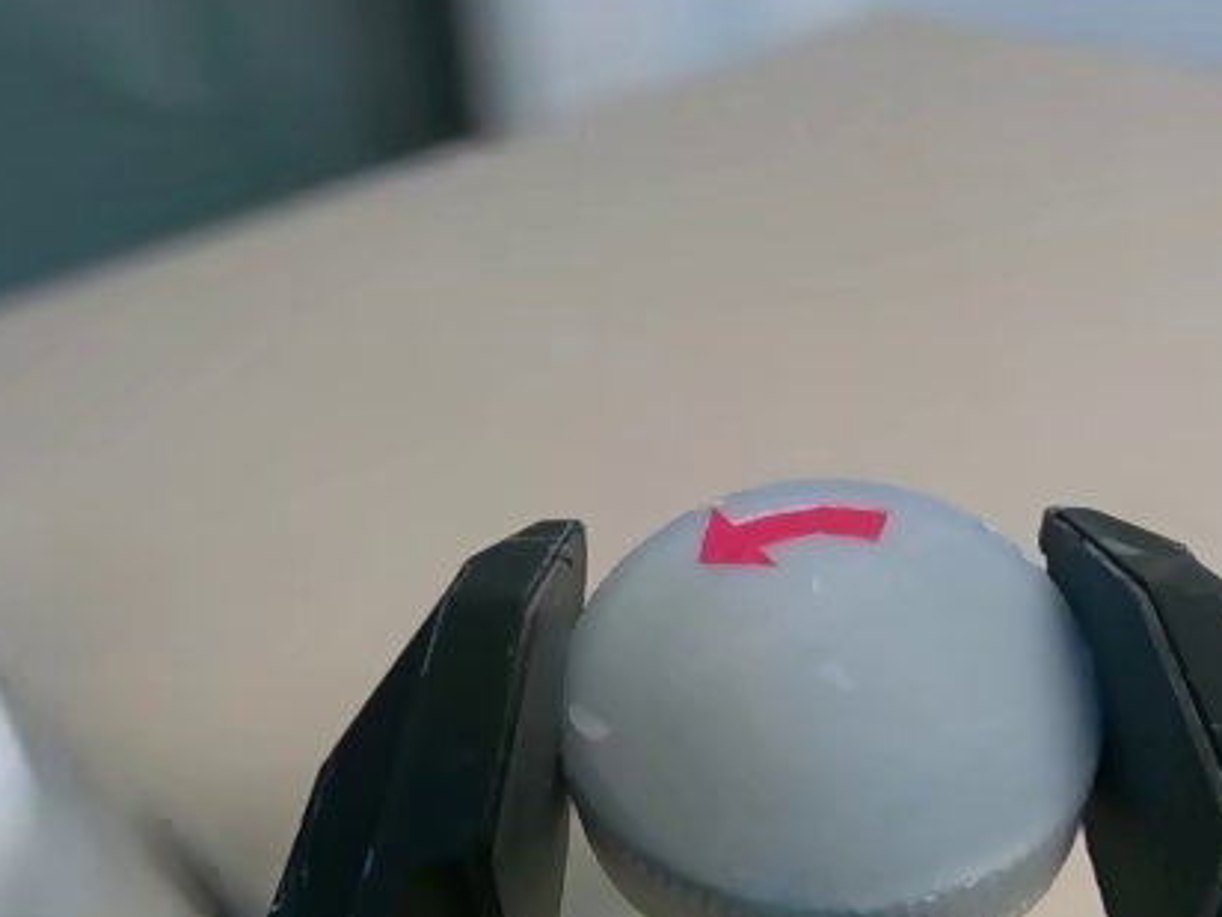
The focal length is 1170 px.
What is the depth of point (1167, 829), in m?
0.092
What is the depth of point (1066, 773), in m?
0.103
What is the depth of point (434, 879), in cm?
7.9
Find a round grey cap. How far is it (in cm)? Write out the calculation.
Pixel: (831, 719)
Edges: (565, 730), (1098, 730)
Span in the image = 1098 − 565 = 533 px
Real span ≈ 4.9 cm
Depth = focal length × real span ÷ span in the image = 1170 × 4.9 ÷ 533 = 10.8 cm
